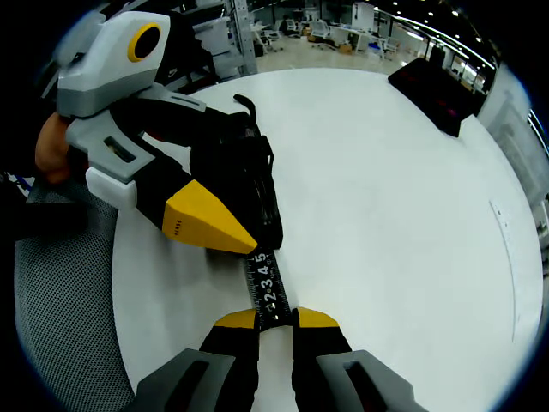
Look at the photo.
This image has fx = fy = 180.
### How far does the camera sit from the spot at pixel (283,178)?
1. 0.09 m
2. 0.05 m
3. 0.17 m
3.

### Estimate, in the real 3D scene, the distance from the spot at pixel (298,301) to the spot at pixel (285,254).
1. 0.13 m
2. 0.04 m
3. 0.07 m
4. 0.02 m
2.

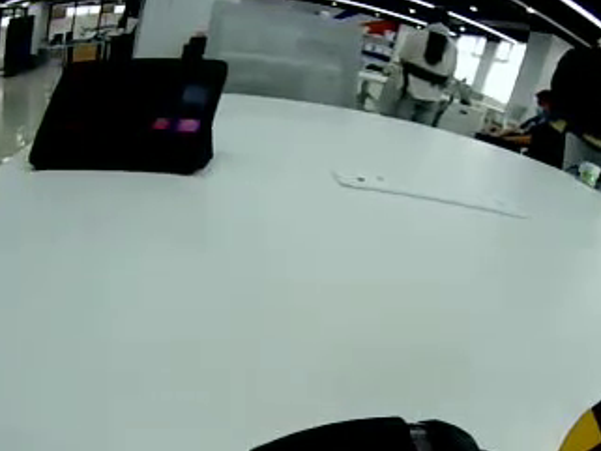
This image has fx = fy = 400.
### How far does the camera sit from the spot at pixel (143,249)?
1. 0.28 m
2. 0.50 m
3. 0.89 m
1.

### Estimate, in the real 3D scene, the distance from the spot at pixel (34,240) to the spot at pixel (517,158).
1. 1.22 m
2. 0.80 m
1.

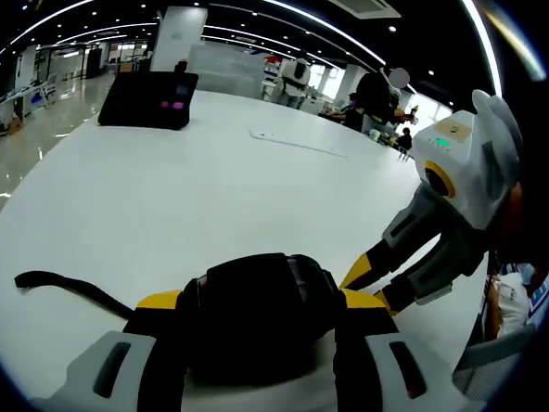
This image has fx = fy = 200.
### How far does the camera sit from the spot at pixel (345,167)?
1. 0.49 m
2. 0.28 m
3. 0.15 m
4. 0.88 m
1.

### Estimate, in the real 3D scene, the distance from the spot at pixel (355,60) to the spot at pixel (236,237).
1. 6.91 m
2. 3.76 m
1.

